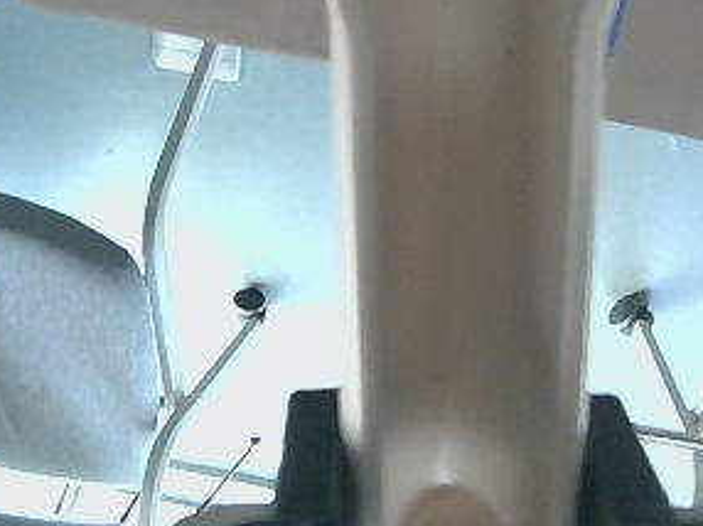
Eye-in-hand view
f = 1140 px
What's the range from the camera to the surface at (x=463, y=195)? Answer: roughly 128 mm
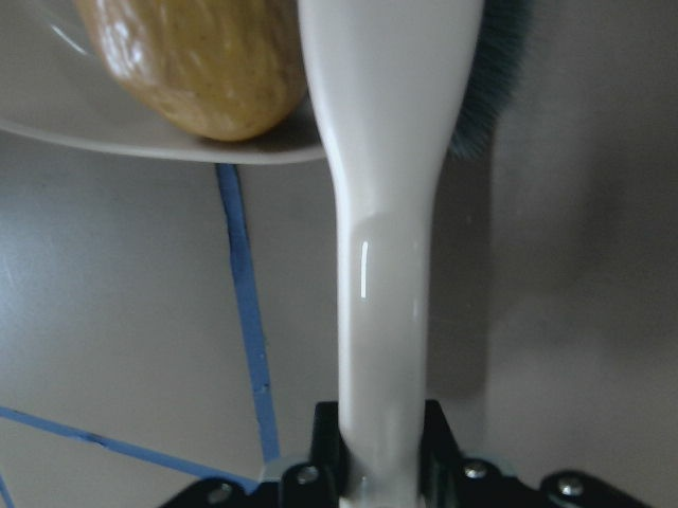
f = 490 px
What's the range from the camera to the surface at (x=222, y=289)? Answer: roughly 212 mm
